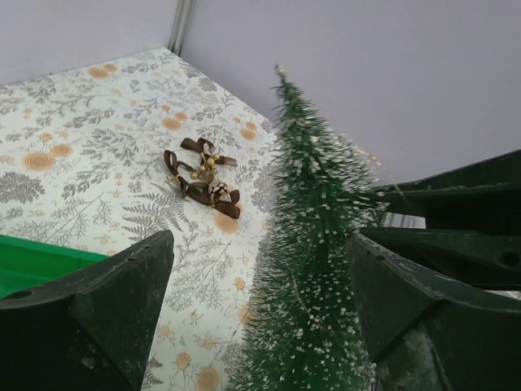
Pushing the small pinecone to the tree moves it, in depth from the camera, closer
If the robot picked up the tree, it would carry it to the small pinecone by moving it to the left in the frame.
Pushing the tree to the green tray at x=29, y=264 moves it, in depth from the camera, farther
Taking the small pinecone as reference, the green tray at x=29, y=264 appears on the left side in the photo.
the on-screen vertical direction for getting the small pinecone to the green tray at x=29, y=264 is down
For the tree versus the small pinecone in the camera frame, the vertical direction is down.
